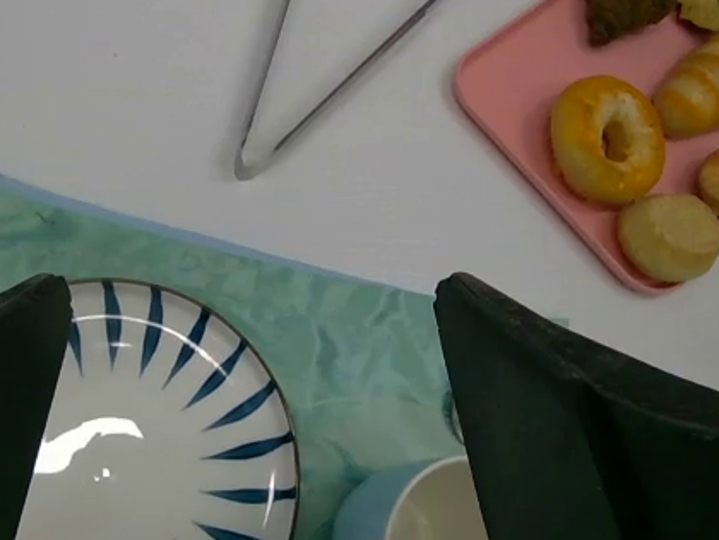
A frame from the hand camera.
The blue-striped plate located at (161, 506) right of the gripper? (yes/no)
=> No
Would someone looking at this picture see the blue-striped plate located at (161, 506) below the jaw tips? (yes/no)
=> Yes
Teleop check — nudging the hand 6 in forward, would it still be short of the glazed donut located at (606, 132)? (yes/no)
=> Yes
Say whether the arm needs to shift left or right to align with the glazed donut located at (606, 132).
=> Right
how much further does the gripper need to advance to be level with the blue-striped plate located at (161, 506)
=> 0.015 m
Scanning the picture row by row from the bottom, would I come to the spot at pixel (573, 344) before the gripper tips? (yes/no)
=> Yes
